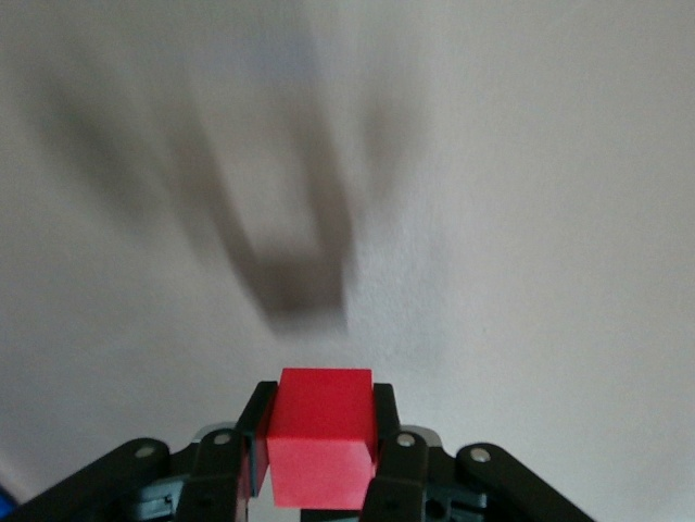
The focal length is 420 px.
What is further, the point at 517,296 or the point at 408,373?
the point at 408,373

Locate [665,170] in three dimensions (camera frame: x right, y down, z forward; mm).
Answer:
(131, -40, 174)

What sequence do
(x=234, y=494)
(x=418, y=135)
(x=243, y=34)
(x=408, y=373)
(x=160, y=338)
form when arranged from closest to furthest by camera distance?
(x=234, y=494)
(x=243, y=34)
(x=418, y=135)
(x=160, y=338)
(x=408, y=373)

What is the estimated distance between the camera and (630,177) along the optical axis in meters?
0.17

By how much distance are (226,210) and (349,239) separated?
0.05 metres

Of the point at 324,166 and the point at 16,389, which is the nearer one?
the point at 324,166

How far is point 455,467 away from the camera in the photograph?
0.367ft

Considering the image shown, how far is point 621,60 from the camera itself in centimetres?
15.1

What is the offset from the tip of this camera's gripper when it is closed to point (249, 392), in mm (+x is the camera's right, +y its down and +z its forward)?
(-44, 6, 62)

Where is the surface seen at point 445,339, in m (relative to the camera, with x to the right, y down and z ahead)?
(0.049, 0.038, 0.216)

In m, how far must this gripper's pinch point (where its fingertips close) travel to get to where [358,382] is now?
0.03

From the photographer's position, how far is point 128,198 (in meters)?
0.16

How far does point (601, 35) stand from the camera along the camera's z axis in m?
0.15

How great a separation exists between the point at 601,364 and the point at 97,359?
0.27 metres

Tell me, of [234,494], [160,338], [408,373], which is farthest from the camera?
[408,373]

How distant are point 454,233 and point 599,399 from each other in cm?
15.7

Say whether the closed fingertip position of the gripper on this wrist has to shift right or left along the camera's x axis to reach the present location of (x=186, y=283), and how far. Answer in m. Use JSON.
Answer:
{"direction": "left", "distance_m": 0.063}

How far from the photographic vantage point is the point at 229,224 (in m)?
0.17

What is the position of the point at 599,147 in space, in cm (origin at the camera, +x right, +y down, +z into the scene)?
(10.0, -4.7, 16.7)

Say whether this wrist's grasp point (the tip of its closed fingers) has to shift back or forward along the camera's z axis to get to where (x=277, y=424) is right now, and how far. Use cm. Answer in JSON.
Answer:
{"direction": "back", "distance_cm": 2.8}

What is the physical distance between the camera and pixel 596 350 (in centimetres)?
22.9

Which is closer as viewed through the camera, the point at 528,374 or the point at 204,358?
the point at 204,358

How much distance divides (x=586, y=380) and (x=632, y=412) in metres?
0.05

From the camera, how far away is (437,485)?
0.11 m

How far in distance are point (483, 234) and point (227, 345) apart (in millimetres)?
133

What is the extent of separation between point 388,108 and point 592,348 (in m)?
0.17

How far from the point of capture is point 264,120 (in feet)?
0.50
